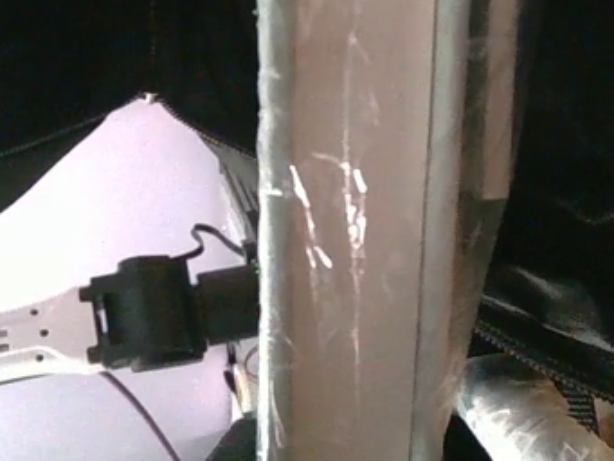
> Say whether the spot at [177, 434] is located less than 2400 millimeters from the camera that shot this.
yes
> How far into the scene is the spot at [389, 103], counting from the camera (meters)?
0.065 meters
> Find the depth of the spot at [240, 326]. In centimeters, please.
58.1 centimeters
